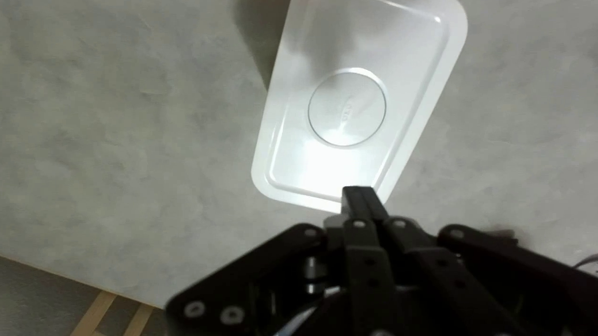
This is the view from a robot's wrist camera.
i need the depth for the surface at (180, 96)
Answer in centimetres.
39.1 cm from the camera.
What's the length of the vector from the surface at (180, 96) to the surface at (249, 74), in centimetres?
8.2 cm or so.
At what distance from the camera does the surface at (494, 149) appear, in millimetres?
It's about 422 mm away.
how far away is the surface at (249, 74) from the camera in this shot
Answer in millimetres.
Close to 378 mm.
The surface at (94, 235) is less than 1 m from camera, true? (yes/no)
yes
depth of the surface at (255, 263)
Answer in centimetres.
Close to 10.3 cm.
